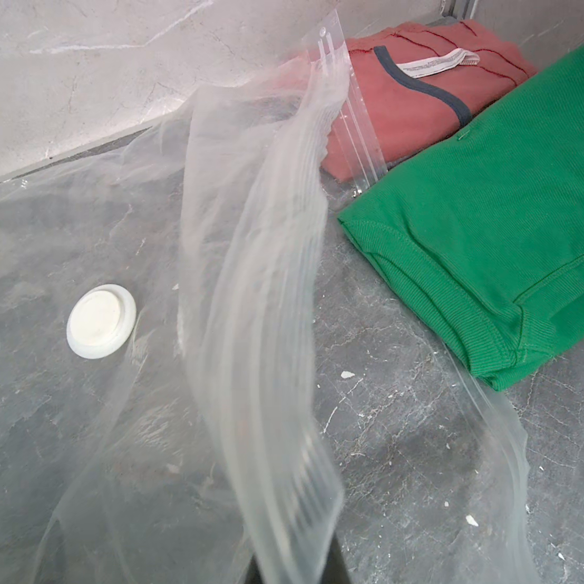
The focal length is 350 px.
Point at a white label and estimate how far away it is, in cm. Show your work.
Position in the image: (419, 69)
Opposite edges: (402, 71), (476, 54)
Apparent span = sqrt((476 - 402)**2 + (71 - 54)**2) = 76 px
Actual span ~ 8.8 cm
Distance from the camera = focal length * actual span / apparent span = 350 * 8.8 / 76 = 40.5 cm
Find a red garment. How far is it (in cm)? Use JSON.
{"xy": [415, 119], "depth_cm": 35.3}
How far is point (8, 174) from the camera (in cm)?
38.8
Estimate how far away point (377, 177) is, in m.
0.339
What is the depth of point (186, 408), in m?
0.240
